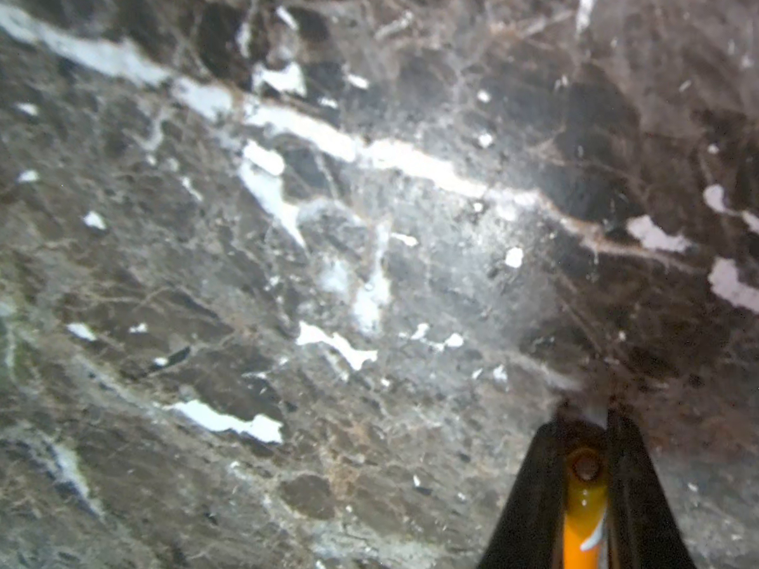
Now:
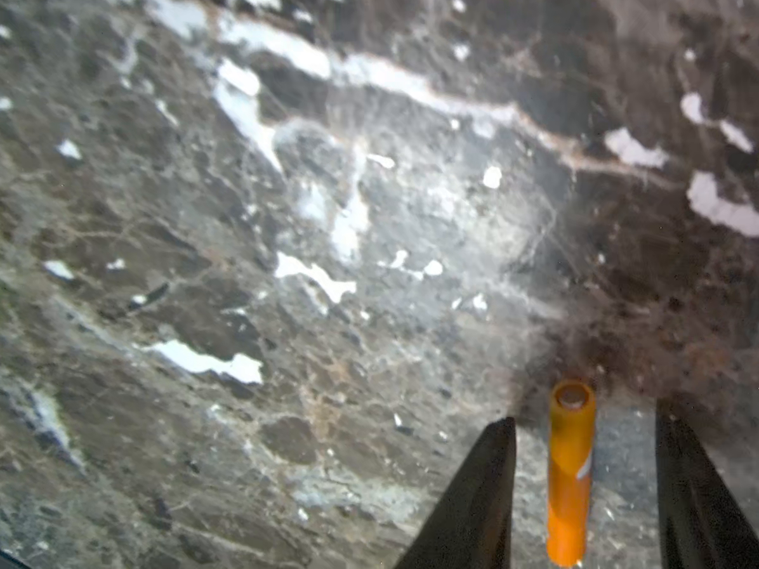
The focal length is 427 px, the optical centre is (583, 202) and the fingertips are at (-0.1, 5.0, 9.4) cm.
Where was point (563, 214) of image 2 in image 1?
[584, 294]
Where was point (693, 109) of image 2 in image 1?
[715, 199]
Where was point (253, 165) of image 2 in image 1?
[276, 240]
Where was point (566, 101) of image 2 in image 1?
[589, 189]
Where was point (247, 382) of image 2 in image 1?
[267, 441]
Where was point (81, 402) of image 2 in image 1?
[101, 455]
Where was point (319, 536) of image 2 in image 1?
out of view
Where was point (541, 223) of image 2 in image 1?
[562, 301]
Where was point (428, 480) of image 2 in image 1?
[446, 537]
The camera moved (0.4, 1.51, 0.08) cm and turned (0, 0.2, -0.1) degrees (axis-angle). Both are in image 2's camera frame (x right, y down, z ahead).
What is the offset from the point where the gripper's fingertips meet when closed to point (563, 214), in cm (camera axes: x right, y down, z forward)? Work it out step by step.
In image 1: (584, 294)
Lens distortion: small
Without the rotation = (584, 294) rotated by (0, -0.2, 0.1) degrees = (582, 294)
Parallax in y = 294 - 214 = 80 px
Pixels from centre = 294 - 202 = 92 px
Depth = (focal length * move down - pixels from centre * move ahead) / parallax = (427 * 1.51 - 92 * 0.08) / 80 = (644.77 - 7.36) / 80 = 637.41 / 80 = 8.0 cm
Right of the camera = (x - centre x) * depth / focal length = (563 - 583) * 8.0 / 427 = -0.4 cm
Down from the camera = (y - centre y) * depth / focal length = (214 - 202) * 8.0 / 427 = 0.2 cm
Offset = (right, down, depth) - fingertips = (-0.4, 0.2, 8.0) - (-0.1, 5.0, 9.4) = (-0.3, -4.8, -1.4) cm
If I closed now, would that point be between the fingertips? no
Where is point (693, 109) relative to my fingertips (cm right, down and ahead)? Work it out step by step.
In image 1: (715, 199)
Lens distortion: small
Without the rotation = (715, 199) rotated by (0, -0.2, 0.1) degrees = (713, 199)
Parallax in y = 199 - 109 = 90 px
Pixels from centre = 199 - 202 = -3 px
Depth = (focal length * move down - pixels from centre * move ahead) / parallax = (427 * 1.51 - (-3) * 0.08) / 90 = (644.77 - (-0.24)) / 90 = 645.01 / 90 = 7.2 cm
Right of the camera = (x - centre x) * depth / focal length = (693 - 583) * 7.2 / 427 = 1.9 cm
Down from the camera = (y - centre y) * depth / focal length = (109 - 202) * 7.2 / 427 = -1.6 cm
Offset = (right, down, depth) - fingertips = (1.9, -1.6, 7.2) - (-0.1, 5.0, 9.4) = (2.0, -6.6, -2.2) cm
If I closed now, would that point be between the fingertips? no
